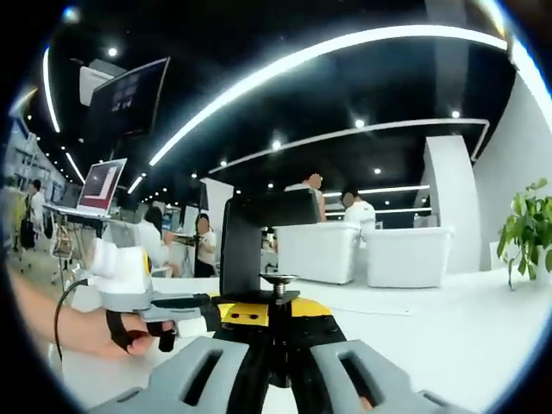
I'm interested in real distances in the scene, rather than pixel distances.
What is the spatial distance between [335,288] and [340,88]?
8.294 feet

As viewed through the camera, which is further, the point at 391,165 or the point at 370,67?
the point at 391,165

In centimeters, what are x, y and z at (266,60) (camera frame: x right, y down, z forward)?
(-23.2, -187.0, 175.4)

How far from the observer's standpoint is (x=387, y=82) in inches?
68.08

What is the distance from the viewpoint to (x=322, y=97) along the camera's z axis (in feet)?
7.659

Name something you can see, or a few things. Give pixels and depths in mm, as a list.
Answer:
- black clamp fixture (250, 246): 118 mm

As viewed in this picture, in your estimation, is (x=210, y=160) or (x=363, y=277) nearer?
(x=363, y=277)

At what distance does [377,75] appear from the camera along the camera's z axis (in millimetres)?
1684

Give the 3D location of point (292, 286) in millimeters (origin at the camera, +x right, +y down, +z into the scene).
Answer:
(34, 321, 690)

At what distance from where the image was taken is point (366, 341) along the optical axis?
0.770 feet

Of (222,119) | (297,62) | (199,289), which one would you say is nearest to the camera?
(199,289)

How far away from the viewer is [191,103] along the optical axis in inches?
94.01

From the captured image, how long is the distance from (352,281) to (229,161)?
4.167 m

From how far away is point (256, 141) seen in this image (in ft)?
11.844

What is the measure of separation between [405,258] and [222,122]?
11.378ft

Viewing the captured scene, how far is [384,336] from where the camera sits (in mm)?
239

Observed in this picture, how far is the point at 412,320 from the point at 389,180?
5023 millimetres

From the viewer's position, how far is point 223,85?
84.25 inches
